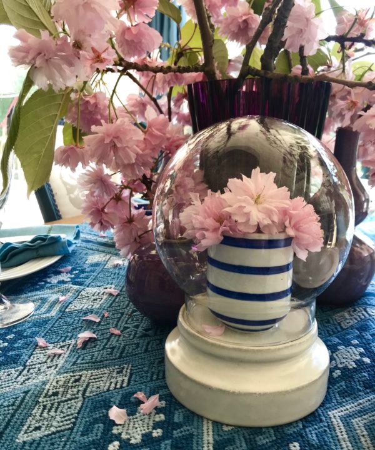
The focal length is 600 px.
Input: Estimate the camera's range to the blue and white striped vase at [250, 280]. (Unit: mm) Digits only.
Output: 438
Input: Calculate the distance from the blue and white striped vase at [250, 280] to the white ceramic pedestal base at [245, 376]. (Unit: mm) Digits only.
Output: 70
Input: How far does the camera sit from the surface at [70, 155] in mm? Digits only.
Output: 510
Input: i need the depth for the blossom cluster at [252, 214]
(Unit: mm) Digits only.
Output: 408
